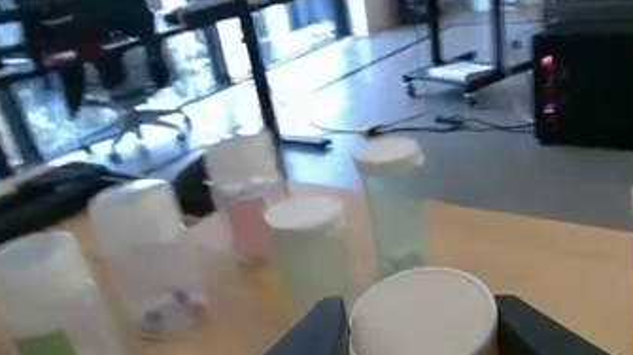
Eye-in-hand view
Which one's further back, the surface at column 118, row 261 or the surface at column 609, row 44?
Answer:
the surface at column 609, row 44
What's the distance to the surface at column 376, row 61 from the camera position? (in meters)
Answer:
4.50 m
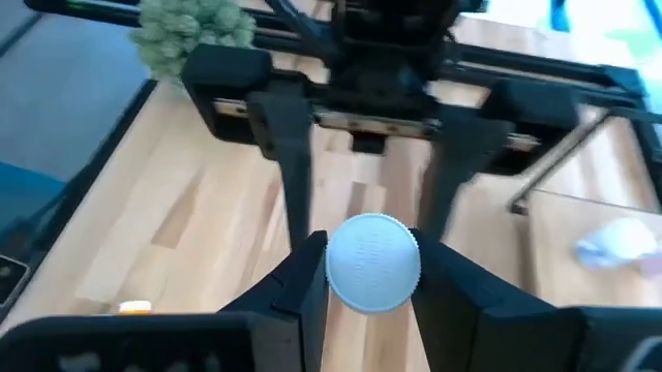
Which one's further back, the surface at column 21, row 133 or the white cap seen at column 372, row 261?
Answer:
the surface at column 21, row 133
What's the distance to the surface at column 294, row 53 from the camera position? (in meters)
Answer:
0.55 m
